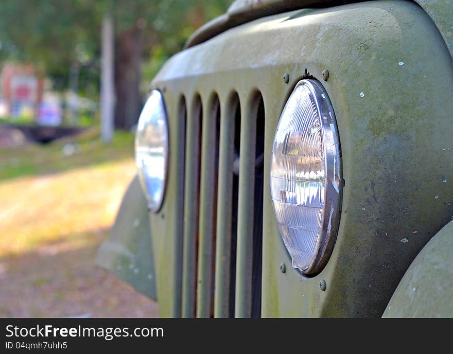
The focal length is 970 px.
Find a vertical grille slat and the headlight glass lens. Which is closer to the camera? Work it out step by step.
Vertical grille slat: pixel (223, 208), depth ≈ 109.0 cm
Headlight glass lens: pixel (307, 177), depth ≈ 89.1 cm
Compare the depths: 89.1 < 109.0
Closer to the camera: headlight glass lens
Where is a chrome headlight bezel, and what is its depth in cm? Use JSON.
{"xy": [328, 178], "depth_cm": 85.9}
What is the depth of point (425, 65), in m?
0.86
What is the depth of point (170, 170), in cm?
123.0
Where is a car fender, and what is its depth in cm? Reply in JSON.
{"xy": [131, 243], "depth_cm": 138.1}
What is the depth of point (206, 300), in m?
1.17
